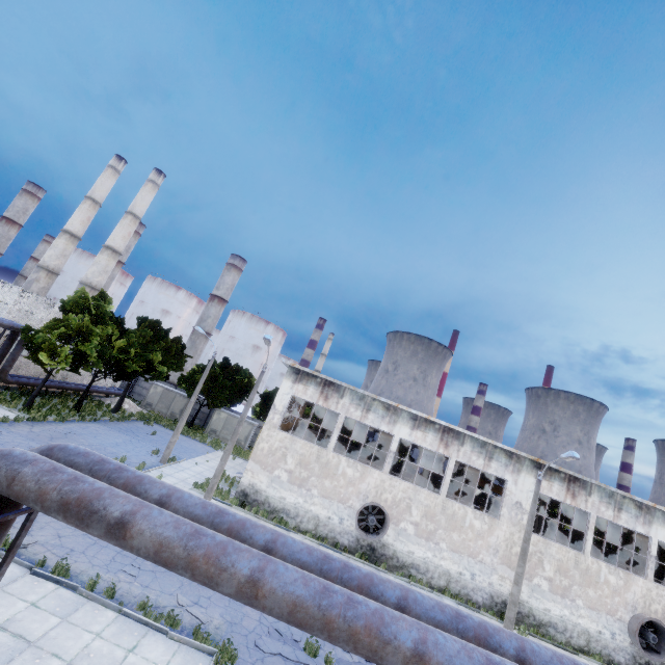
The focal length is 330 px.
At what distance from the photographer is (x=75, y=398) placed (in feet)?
110

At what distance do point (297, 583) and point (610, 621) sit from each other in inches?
1120

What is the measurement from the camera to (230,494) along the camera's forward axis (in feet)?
74.0

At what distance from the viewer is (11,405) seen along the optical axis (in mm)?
23453

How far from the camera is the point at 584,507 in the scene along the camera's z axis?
22391 mm

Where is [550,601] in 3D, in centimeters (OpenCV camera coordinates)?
(1375, 1696, 2100)

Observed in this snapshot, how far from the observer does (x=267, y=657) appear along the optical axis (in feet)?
34.0

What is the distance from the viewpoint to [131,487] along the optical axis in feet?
17.8

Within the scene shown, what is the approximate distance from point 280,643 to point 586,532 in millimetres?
21862

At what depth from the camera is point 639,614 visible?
20.8 m

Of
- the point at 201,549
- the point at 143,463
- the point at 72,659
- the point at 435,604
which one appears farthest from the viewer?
the point at 143,463

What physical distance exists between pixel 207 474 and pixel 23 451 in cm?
2398

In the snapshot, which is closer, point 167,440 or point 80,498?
point 80,498

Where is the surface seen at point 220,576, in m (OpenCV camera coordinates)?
(-1.42, 3.09, 4.22)

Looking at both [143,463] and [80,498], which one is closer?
[80,498]

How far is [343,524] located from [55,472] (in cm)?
2081

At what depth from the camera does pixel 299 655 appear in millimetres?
10938

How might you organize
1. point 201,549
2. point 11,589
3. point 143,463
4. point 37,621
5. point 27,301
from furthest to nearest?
point 27,301 > point 143,463 > point 11,589 > point 37,621 > point 201,549

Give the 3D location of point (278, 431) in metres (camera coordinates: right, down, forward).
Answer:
(-3.74, 6.94, 23.27)

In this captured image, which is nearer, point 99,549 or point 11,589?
point 11,589

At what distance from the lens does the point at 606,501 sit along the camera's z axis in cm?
2250

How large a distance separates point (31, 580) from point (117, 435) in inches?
756

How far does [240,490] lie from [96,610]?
42.6 feet
